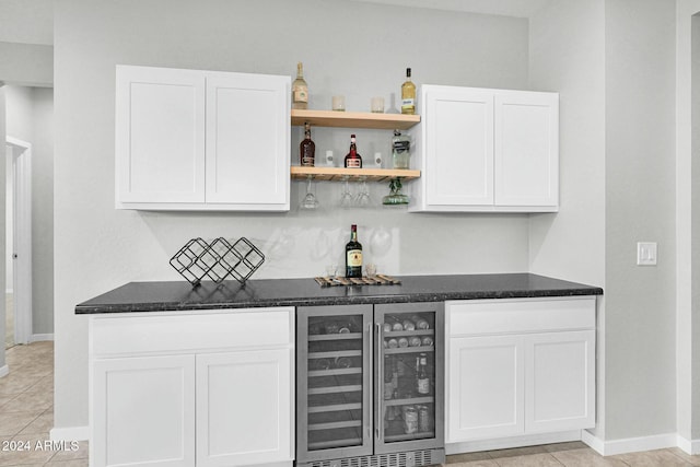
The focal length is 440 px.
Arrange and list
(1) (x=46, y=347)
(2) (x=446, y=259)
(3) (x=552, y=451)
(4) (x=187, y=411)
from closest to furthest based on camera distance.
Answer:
(4) (x=187, y=411), (3) (x=552, y=451), (2) (x=446, y=259), (1) (x=46, y=347)

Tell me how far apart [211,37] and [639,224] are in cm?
276

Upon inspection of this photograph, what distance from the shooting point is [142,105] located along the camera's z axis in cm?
233

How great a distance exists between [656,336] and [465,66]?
2.05 m

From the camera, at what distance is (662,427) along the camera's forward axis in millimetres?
2555

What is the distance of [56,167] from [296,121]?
4.65 feet

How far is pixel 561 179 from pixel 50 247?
16.4ft

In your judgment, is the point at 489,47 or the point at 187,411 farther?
the point at 489,47

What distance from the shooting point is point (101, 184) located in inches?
103

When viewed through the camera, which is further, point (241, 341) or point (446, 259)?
point (446, 259)

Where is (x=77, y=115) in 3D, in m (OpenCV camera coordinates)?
(-1.60, -0.69, 2.59)

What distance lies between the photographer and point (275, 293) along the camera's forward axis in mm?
2277

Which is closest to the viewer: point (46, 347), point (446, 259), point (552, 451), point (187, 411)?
point (187, 411)

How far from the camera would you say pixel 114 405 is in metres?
2.00

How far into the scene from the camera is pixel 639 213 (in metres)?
2.51

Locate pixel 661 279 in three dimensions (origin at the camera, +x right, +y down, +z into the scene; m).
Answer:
(1.79, 0.26, 2.55)

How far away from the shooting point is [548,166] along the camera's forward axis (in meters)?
2.76

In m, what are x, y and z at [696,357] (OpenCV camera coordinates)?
(1.94, 0.69, 2.49)

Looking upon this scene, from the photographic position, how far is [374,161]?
290 cm

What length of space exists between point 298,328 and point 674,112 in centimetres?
246

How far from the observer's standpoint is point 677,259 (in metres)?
2.56

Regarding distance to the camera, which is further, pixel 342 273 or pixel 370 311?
pixel 342 273

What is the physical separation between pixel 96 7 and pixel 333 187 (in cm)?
175
